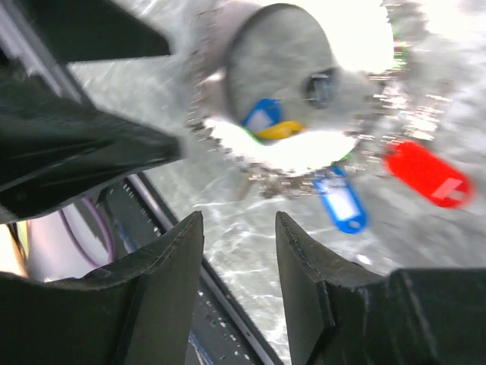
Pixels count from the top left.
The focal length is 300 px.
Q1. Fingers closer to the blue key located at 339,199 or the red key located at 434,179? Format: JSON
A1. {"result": "blue key"}

